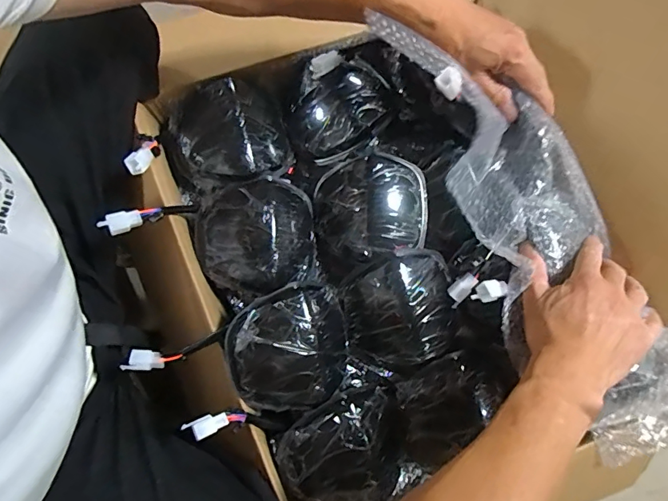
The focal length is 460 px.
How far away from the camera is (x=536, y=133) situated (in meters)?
0.451

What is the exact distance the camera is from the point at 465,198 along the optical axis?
0.453 m

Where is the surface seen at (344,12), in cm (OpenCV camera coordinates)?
(1.0, -21.5, 41.4)

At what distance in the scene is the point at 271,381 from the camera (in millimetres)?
436

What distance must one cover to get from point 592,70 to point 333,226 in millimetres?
326

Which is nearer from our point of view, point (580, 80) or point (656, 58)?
point (656, 58)

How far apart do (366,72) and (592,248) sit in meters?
0.317

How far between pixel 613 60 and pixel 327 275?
15.10 inches

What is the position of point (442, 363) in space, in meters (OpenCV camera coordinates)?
(0.112, 0.116, 0.473)

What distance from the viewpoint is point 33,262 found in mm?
331

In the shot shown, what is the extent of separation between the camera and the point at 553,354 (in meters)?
0.384

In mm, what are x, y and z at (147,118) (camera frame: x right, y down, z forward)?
(-211, -150, 521)

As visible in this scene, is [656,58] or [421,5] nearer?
[421,5]

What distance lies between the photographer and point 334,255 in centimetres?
52.3

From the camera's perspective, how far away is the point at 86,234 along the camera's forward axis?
52.5 centimetres

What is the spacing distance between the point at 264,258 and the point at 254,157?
115 mm

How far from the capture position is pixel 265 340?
1.419ft

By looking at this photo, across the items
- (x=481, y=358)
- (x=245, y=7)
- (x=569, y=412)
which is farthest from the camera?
(x=481, y=358)

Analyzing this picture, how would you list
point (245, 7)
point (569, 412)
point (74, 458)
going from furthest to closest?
1. point (74, 458)
2. point (245, 7)
3. point (569, 412)

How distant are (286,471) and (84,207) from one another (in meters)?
0.359

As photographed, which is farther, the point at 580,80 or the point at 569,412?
the point at 580,80

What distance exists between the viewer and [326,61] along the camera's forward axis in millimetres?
509

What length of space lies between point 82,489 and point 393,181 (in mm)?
416
